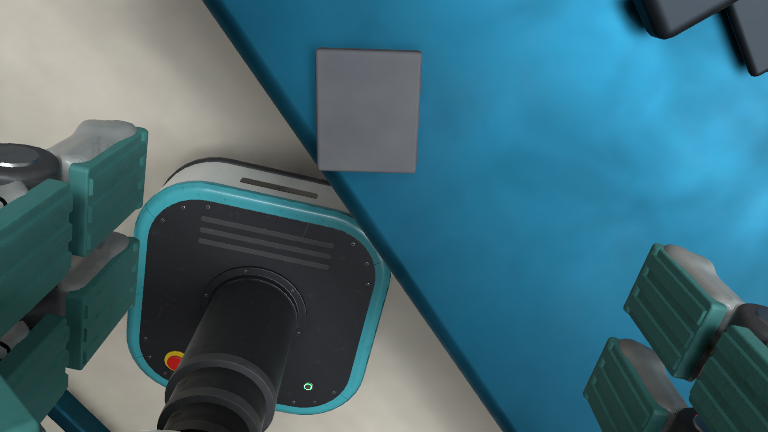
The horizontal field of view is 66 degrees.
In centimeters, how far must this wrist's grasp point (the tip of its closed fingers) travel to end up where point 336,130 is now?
15.5

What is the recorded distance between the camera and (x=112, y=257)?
0.13 metres

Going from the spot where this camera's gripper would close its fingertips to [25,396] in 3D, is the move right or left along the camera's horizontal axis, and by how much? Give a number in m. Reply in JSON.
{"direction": "left", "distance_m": 0.063}

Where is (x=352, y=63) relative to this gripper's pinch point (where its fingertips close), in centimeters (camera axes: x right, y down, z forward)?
(-1.5, -8.5, 12.9)

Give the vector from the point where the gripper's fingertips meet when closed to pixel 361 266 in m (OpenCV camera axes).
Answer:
(-0.041, 0.077, 0.924)

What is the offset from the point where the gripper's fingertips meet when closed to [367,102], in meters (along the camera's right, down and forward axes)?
(-0.009, -0.068, 0.137)

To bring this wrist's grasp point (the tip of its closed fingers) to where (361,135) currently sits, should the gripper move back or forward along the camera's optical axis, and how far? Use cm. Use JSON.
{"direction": "forward", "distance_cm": 14.3}

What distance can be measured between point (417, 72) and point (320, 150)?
6.1 cm

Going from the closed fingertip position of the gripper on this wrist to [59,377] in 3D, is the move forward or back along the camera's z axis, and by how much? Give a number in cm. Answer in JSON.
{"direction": "back", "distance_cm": 3.2}

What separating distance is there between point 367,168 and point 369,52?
5.7 centimetres

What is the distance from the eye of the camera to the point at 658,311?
13.5cm

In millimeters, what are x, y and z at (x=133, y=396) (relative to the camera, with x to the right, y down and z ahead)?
(-609, 439, 1452)

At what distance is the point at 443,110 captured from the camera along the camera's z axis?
29.4cm

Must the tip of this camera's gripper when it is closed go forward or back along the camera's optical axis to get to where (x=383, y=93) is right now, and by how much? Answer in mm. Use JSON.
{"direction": "forward", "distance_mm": 135}

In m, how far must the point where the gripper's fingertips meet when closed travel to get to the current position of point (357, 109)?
0.15

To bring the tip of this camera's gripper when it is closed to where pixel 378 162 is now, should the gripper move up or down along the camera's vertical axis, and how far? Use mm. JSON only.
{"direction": "up", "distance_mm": 41}

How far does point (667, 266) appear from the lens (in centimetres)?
13.6

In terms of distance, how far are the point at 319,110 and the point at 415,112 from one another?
46 millimetres

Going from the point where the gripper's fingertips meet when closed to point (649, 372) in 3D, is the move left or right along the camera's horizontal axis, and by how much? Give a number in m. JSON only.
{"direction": "right", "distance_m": 0.062}

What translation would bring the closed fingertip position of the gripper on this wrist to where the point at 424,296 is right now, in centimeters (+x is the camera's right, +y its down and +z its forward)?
(2.2, 3.1, 19.0)
